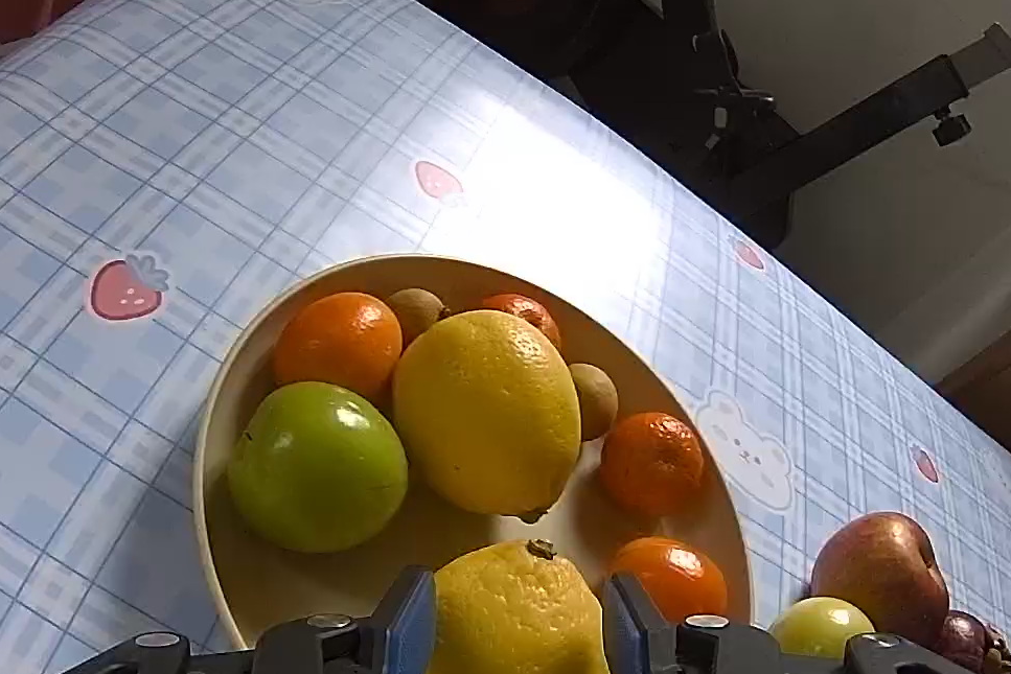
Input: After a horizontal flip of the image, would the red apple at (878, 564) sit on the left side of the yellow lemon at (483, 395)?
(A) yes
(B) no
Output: A
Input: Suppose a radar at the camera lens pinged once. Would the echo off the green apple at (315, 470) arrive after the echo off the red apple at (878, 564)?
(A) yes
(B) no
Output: B
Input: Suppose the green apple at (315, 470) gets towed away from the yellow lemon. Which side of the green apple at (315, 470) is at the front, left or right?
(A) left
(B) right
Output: A
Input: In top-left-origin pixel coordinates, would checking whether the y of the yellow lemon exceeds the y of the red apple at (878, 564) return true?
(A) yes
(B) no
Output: B
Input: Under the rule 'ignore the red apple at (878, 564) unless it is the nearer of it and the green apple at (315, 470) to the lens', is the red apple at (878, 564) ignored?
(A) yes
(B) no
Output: A
